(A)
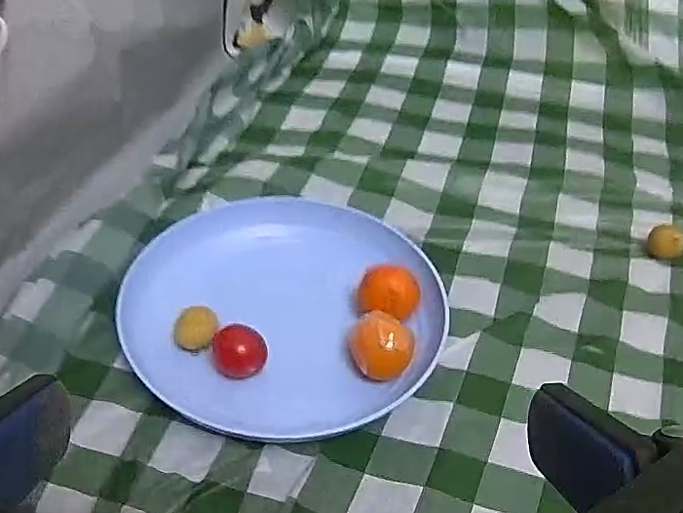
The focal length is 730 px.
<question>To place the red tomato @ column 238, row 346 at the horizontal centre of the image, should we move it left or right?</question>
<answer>right</answer>
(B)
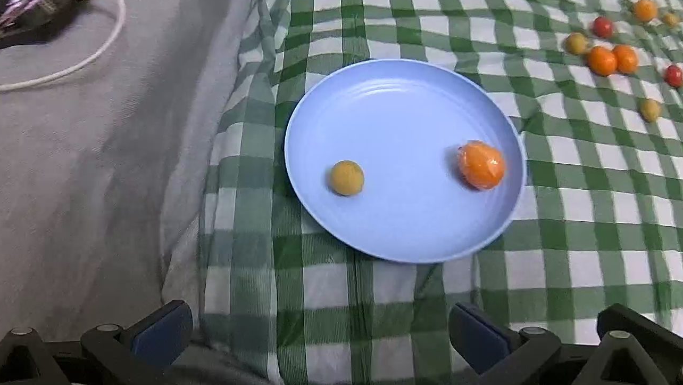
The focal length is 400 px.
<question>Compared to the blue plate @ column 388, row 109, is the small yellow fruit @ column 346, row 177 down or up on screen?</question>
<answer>down</answer>
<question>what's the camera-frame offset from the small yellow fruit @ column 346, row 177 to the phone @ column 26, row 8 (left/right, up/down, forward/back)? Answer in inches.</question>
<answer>9.4 left, 4.9 up, 3.6 back</answer>
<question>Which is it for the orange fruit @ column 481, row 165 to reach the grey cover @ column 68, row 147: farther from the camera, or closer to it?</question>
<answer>closer</answer>
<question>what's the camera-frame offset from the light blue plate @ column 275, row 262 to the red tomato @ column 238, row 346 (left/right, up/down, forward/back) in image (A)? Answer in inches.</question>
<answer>0.7 left, 1.6 down, 3.3 back</answer>
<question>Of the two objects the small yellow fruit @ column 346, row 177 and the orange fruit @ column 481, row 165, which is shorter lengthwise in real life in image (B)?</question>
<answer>small yellow fruit</answer>
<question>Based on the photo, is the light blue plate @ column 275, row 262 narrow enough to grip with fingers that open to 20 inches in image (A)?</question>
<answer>Yes</answer>
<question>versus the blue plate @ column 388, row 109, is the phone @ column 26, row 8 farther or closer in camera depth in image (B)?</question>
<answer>closer</answer>
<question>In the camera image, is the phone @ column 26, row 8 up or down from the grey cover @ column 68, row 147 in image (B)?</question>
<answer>up</answer>
